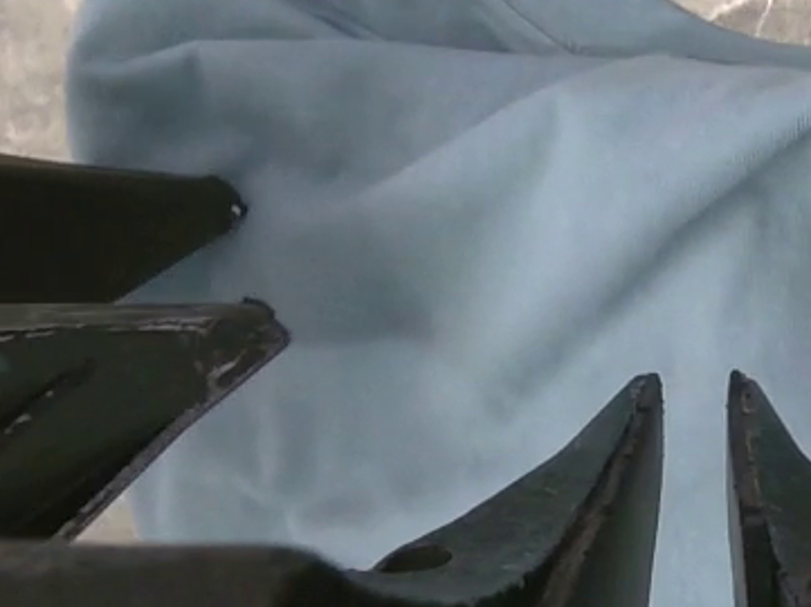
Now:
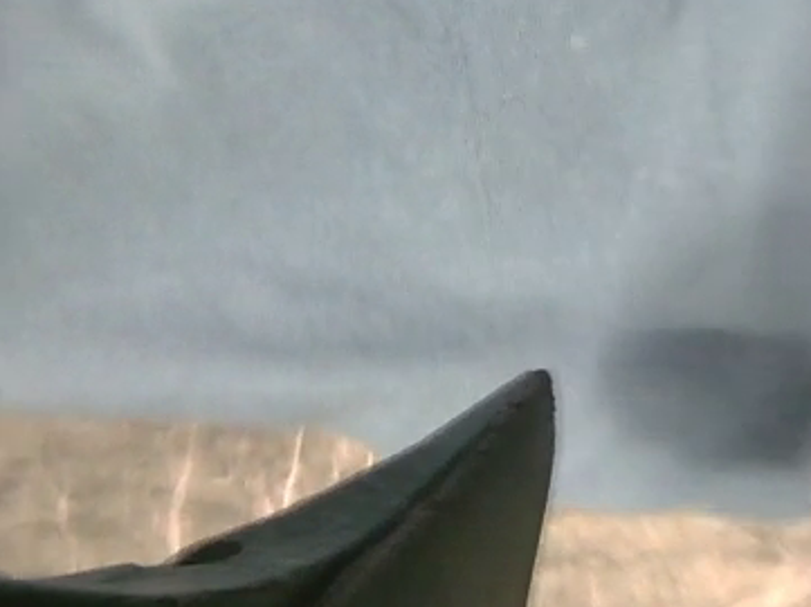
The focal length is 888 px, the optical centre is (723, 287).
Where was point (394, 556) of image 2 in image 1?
on the gripper
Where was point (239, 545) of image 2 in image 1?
on the gripper
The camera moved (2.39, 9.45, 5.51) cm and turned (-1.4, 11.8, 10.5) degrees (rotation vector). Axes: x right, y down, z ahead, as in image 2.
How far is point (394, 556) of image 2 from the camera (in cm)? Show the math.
Match in image 1: it moves with the camera, so can't triangulate
Depth ≈ 8.1 cm
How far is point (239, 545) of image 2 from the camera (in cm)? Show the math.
Match in image 1: it moves with the camera, so can't triangulate
Depth ≈ 8.0 cm
